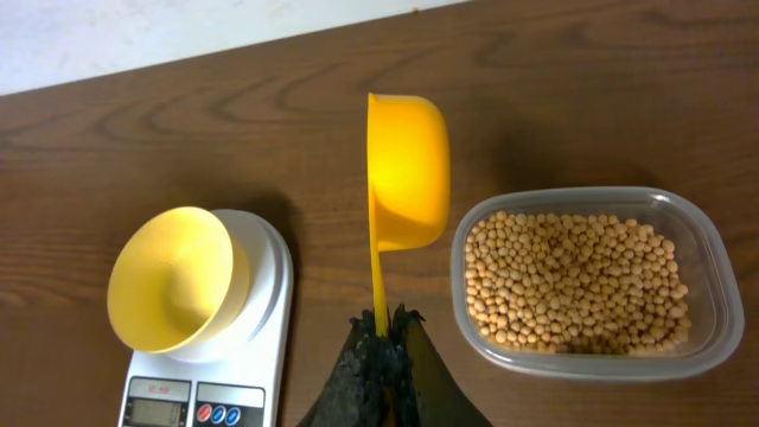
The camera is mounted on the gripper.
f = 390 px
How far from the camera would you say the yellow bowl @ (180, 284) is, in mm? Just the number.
354
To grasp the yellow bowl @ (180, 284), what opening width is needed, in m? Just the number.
0.119
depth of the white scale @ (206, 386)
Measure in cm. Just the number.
33.0
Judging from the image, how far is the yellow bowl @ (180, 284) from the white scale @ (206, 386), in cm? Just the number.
9.4
